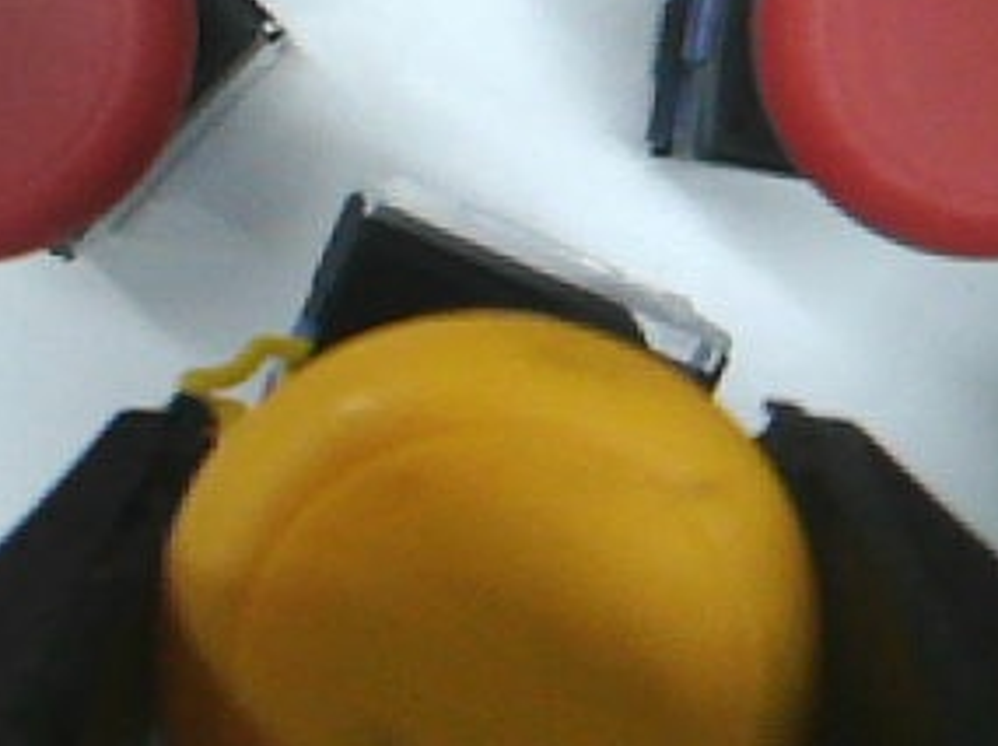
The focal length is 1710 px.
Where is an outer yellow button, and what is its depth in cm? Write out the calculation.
Position in the image: (495, 600)
Opposite edges: (166, 646), (814, 646)
Size in pixels = 814 − 166 = 648 px
True size ≈ 3.8 cm
Distance from the camera = focal length × true size / size in pixels = 1710 × 3.8 / 648 = 10.0 cm
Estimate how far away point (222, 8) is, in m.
0.18
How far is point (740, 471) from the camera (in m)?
0.10
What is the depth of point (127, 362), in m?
0.21
